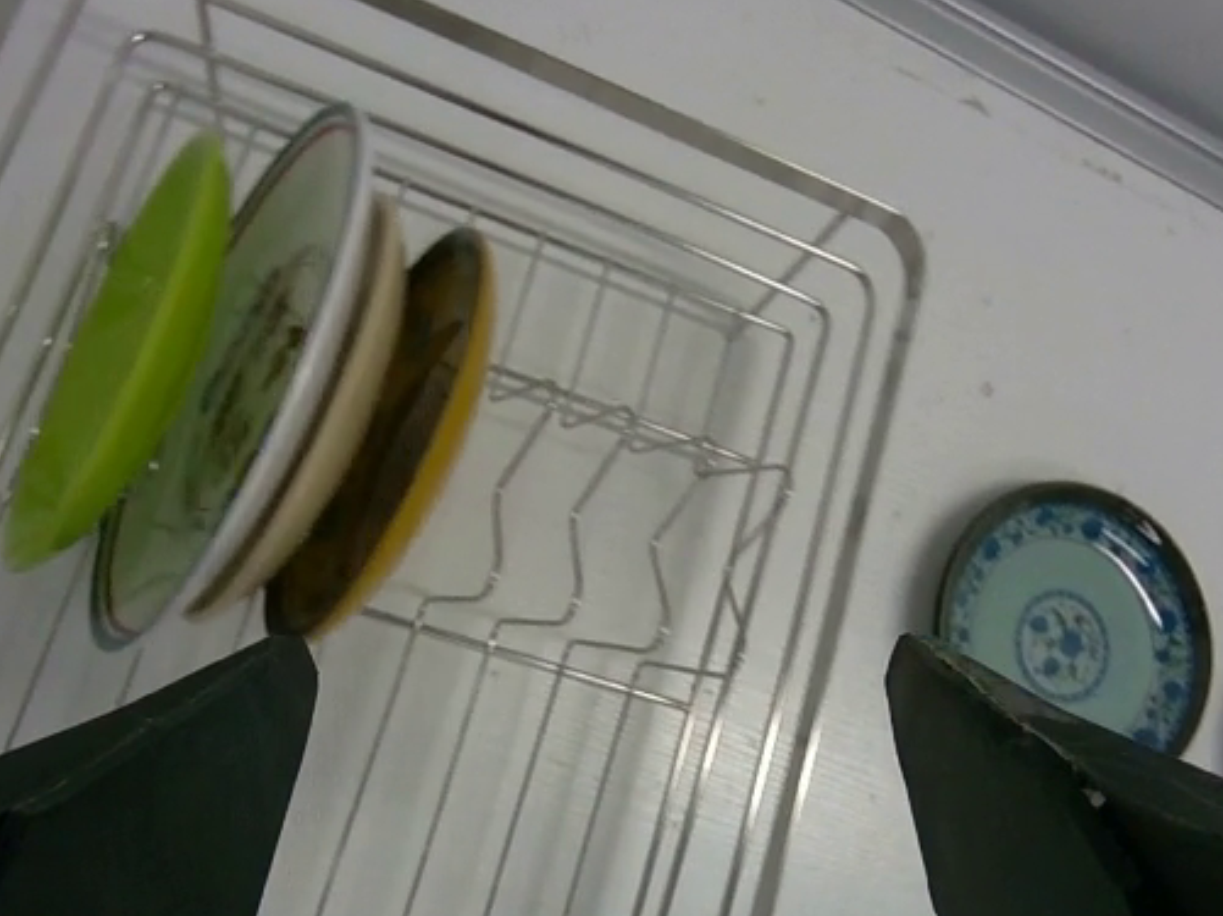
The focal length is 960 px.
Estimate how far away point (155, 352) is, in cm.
24.9
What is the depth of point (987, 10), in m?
0.519
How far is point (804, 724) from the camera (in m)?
0.425
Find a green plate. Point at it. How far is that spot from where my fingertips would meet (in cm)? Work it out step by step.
Where the fingertips would meet: at (583, 637), depth ~ 14.9 cm
Green plate: at (145, 330), depth ~ 25.4 cm
Forward = object depth - fingertip depth = 25.4 - 14.9 = 10.5 cm
Right of the fingertips ~ -12.1 cm
Down from the fingertips ~ -6.9 cm
Total distance = sqrt(forward**2 + right**2 + down**2) = sqrt(10.5**2 + (-12.1)**2 + (-6.9)**2) = 17.4 cm
